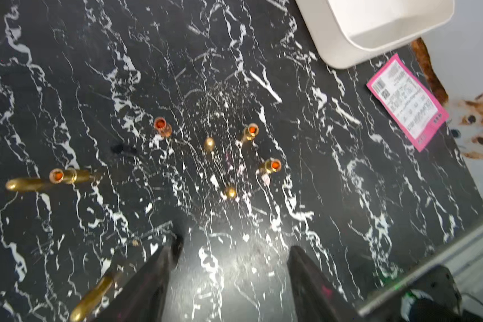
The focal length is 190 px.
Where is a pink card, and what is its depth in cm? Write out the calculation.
Pixel: (414, 108)
Edge pixels: (381, 68), (434, 134)
Span in pixels = √((434 − 381)² + (134 − 68)²) = 85 px
Actual span ≈ 17.2 cm
Distance = focal length × actual span / span in pixels = 190 × 17.2 / 85 = 38.4 cm
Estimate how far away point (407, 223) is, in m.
0.365
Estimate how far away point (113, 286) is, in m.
0.283
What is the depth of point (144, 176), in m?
0.308
